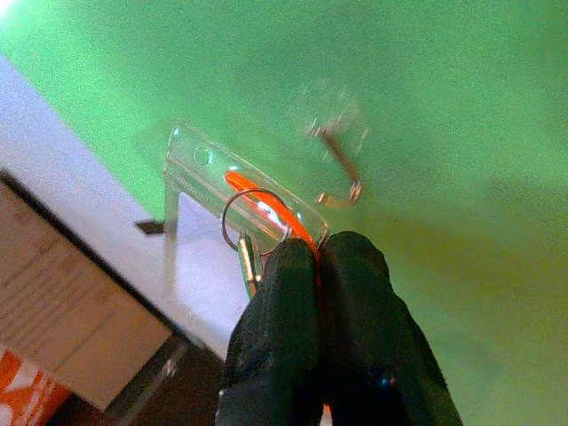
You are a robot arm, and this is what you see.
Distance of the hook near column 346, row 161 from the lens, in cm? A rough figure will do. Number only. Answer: 11
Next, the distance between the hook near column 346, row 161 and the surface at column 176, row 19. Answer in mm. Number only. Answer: 71
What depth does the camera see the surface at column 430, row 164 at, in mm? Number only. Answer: 97
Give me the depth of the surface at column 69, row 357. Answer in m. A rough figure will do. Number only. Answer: 0.61
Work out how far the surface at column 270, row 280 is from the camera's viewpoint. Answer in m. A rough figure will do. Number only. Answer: 0.08
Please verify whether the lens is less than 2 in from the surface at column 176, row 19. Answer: no
